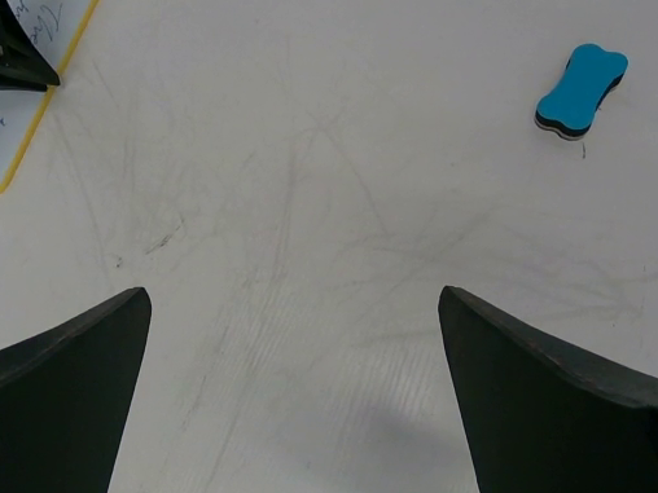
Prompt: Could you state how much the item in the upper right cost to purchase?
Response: The purchase price cannot be determined from the photo.

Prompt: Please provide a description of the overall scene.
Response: The view looks down on a pale, scuffed surface with dark gripper fingers intruding at the lower left and lower right. A blue and black eraser rests toward the upper right. In the upper left corner, a white panel with a yellow edge and handwritten marks is partly visible beside a black object.

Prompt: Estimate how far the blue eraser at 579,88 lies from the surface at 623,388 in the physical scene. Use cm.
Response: 36.7 cm

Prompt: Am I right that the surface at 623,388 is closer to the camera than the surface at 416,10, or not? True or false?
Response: true

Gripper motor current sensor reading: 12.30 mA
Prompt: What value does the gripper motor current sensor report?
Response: It reports 12.30 mA.

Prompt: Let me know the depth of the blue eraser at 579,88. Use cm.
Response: 38.8 cm

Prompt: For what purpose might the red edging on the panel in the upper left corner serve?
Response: The edging is yellow, not red.

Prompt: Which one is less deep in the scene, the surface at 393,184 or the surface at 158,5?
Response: the surface at 393,184

